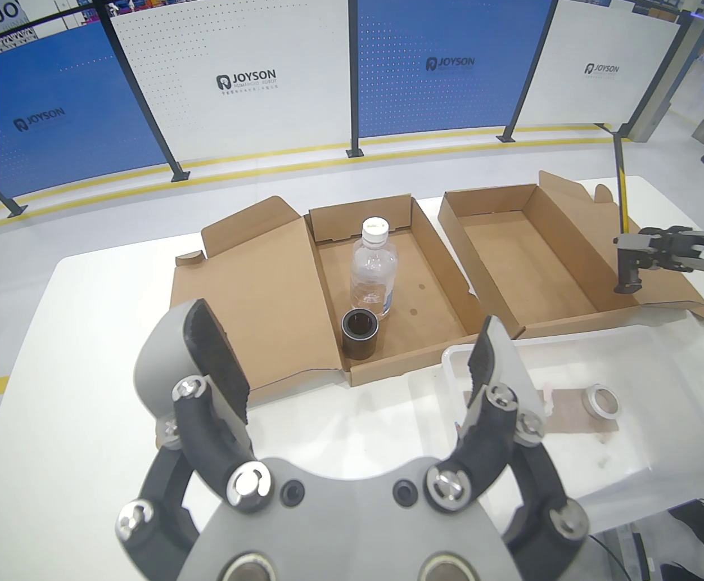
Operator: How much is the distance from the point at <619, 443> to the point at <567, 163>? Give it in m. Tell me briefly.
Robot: Close to 2.82 metres.
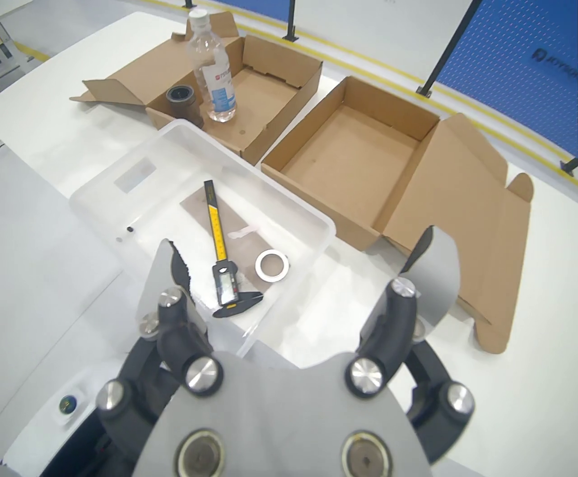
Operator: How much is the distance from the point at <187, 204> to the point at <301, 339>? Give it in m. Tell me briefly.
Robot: Close to 0.29 metres.
